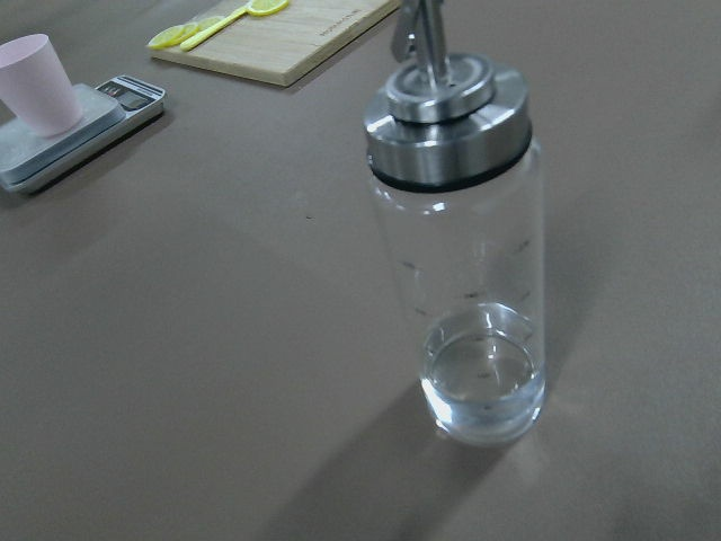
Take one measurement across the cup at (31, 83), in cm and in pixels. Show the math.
Real span ≈ 10.7 cm
Edges: (12, 41), (56, 135)
Apparent span = √((56 − 12)² + (135 − 41)²) = 104 px
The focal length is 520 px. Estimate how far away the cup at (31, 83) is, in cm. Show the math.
Distance from the camera = focal length × real span / apparent span = 520 × 10.7 / 104 = 53.5 cm
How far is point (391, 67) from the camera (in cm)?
55.2
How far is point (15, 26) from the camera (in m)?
1.18
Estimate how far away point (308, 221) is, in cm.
40.6
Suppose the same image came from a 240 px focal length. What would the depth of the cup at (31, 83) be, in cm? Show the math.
Distance from the camera = focal length × real span / apparent span = 240 × 10.7 / 104 = 24.7 cm
